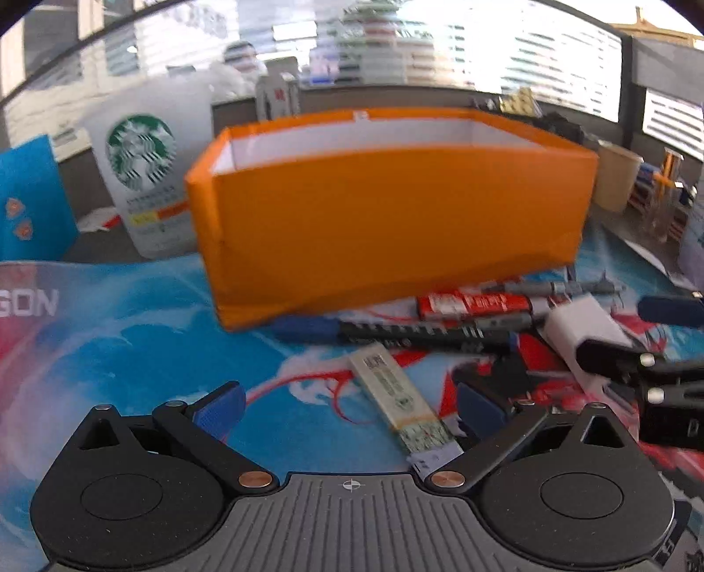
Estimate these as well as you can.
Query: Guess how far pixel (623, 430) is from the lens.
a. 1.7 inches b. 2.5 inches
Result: b
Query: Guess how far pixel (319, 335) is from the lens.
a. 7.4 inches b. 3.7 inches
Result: a
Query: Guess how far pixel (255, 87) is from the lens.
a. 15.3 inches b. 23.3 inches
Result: a
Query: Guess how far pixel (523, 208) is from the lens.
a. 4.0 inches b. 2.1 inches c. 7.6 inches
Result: c
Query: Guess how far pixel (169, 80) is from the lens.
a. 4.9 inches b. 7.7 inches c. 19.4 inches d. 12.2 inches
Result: b
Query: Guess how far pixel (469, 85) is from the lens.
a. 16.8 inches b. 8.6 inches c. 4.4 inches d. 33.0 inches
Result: a
